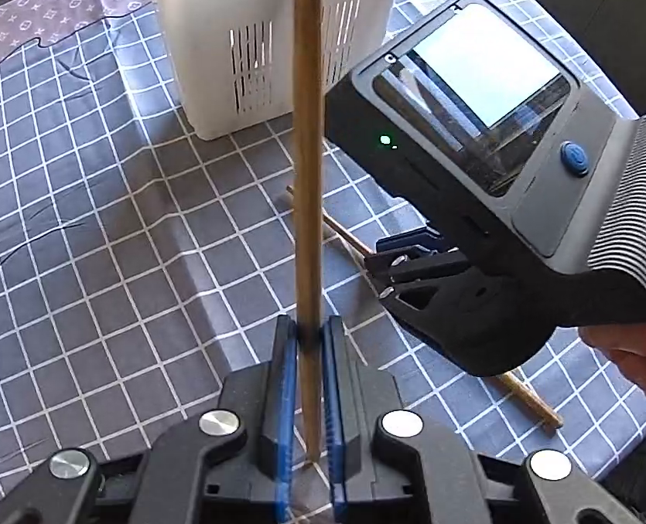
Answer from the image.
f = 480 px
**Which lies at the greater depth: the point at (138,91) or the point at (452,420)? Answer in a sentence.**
The point at (138,91) is deeper.

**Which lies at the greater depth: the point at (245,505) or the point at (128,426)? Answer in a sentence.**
The point at (128,426) is deeper.

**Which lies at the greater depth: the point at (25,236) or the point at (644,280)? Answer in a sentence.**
The point at (25,236) is deeper.

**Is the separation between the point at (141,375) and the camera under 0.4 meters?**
yes

